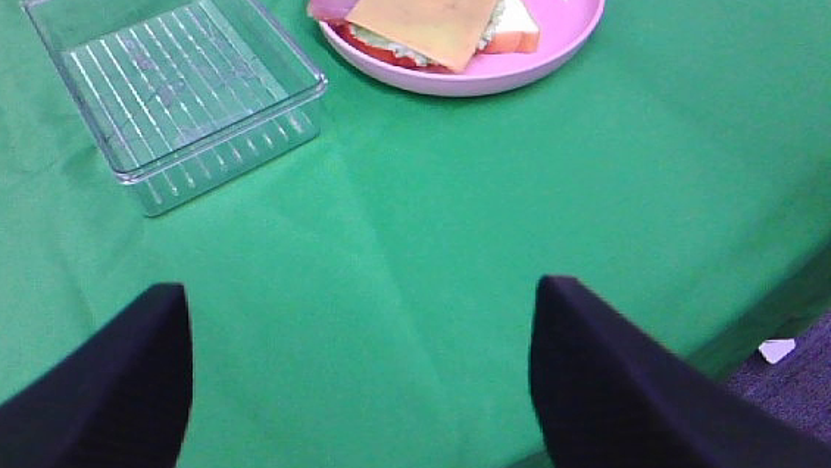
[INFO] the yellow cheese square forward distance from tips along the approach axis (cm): 39
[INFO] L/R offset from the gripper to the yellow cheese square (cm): 6 to the right
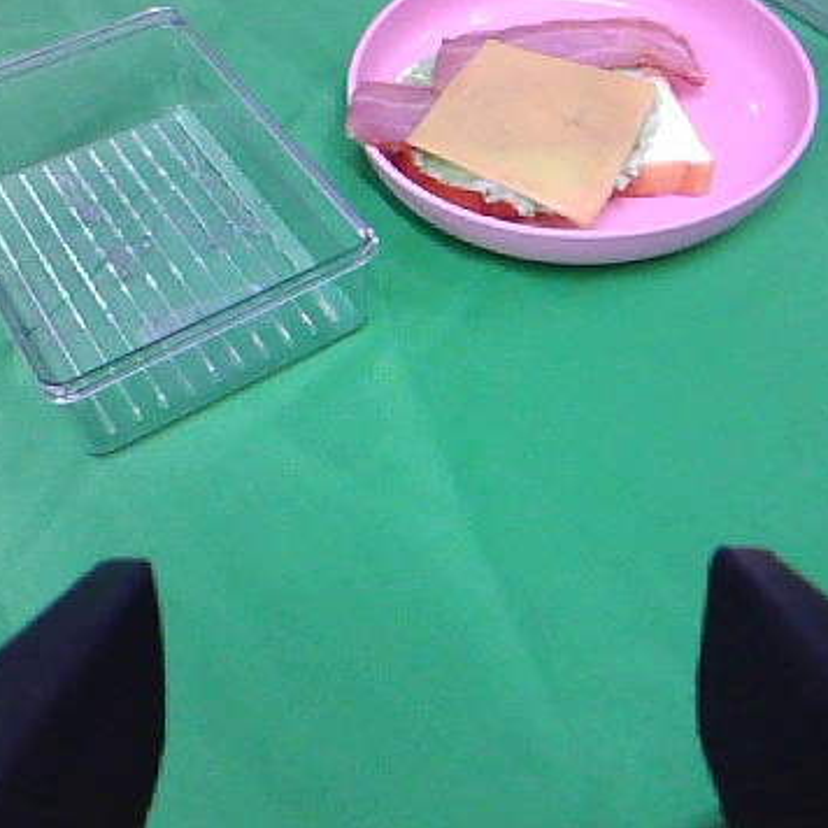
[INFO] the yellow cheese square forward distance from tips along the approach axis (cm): 39
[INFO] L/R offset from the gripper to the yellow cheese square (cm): 6 to the right
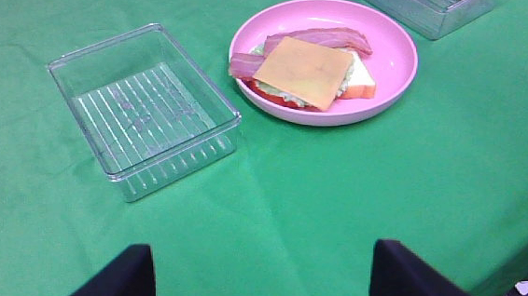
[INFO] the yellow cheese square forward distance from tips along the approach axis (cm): 39
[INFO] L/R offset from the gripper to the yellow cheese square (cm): 6 to the right
